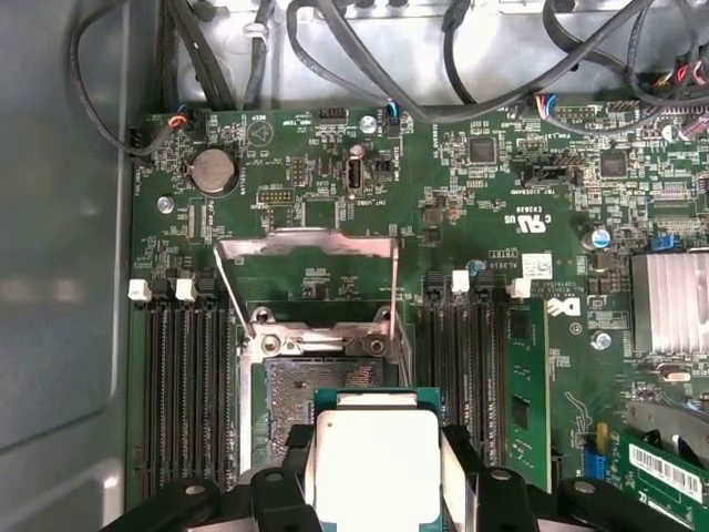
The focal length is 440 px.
### how far apart the green motherboard at pixel (487,198) and the cpu cover at pixel (309,243)
(Unit: cm) Answer in JSON.
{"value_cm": 8.3}

### How far does pixel (377,225) lie from the point of view of this shot in cm? Answer in JSON.
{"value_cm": 19.9}

### is pixel (108,183) closer than 13 cm to the camera
Answer in JSON.
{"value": false}

### So how far away from us is the cpu cover at pixel (309,243) in this picture in cm? Answer in JSON.
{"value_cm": 20.1}

### What's the length of the vector from pixel (671,120) to pixel (515,43) in cm? Answer in JSON.
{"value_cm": 8.0}

### What's the camera's distance to the green motherboard at pixel (487,198) in cm? Answer in JSON.
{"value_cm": 19.8}

### camera to pixel (671,120) distance pls
(Unit: cm) Answer in JSON.
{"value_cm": 19.7}

